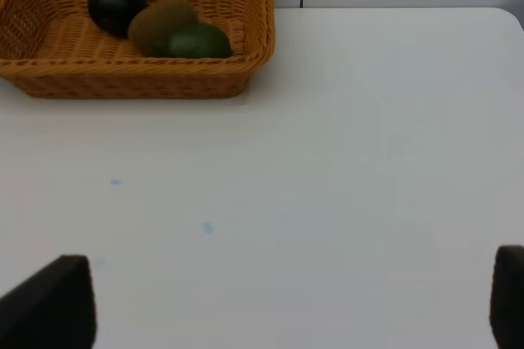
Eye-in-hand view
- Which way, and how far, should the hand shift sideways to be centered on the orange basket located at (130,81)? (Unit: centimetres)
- Probably 13.5 cm to the left.
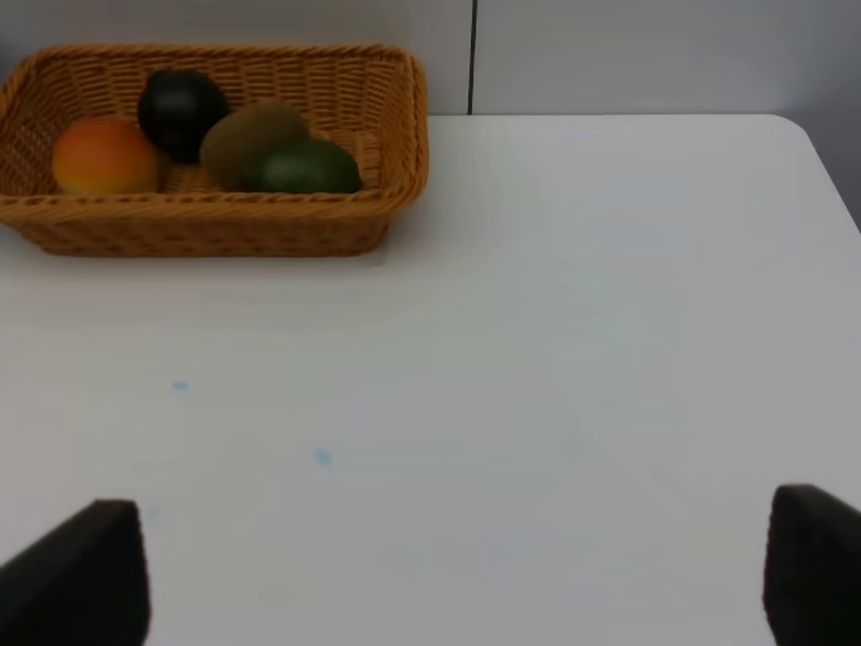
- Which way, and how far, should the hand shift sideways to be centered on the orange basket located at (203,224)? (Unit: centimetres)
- Probably 13.3 cm to the left.
